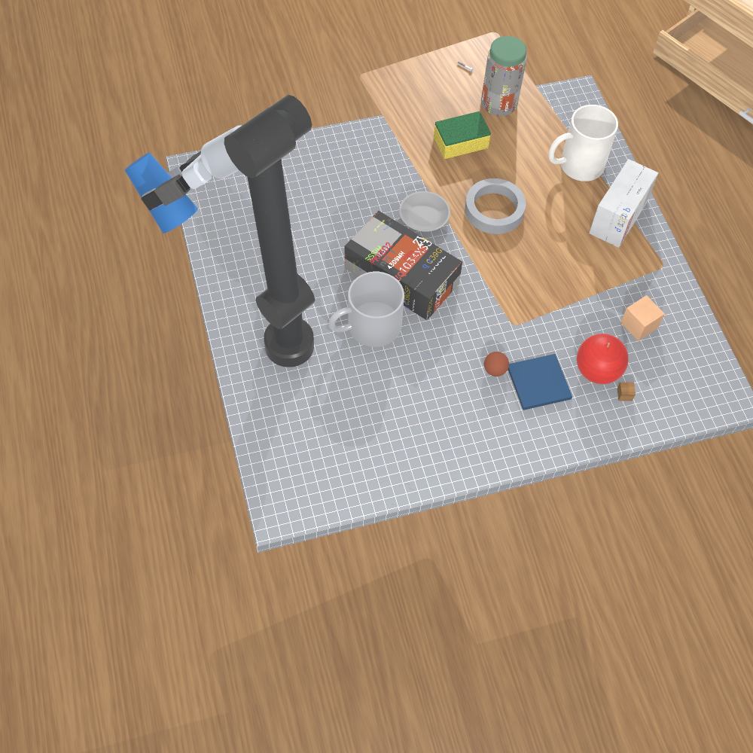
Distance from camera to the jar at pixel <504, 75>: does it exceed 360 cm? no
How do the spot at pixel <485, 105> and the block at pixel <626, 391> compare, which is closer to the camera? the block at pixel <626, 391>
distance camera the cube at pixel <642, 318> around 170 cm
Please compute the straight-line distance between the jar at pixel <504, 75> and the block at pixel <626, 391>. around 62 cm
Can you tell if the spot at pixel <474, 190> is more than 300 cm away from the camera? no
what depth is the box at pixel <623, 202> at around 177 cm
